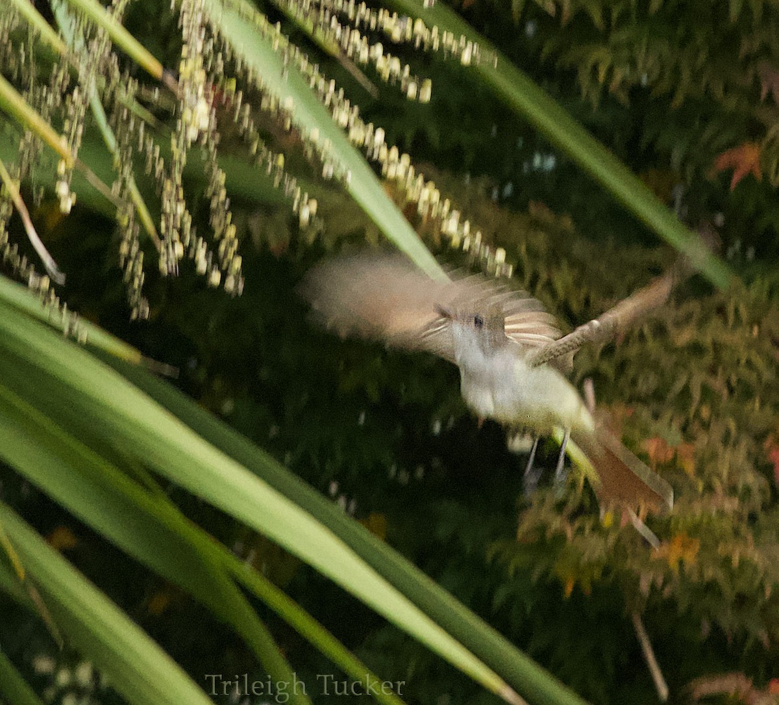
In camera coordinates, the bird @ <494, 353> has a depth of 53.2 cm.
Seen from the camera, the point at <702, 499> lies at a depth of 67.2 cm.
Judging by eye, the point at <774, 106> is 70.8 cm from the camera.
From the viewpoint of this photo, the point at <506, 223> is 74.0 cm away.
Between the bird @ <494, 353> and the point at <506, 223>, the distance is 22.4 cm.
The point at <767, 110> has a depth from the camera of 70.6 cm.
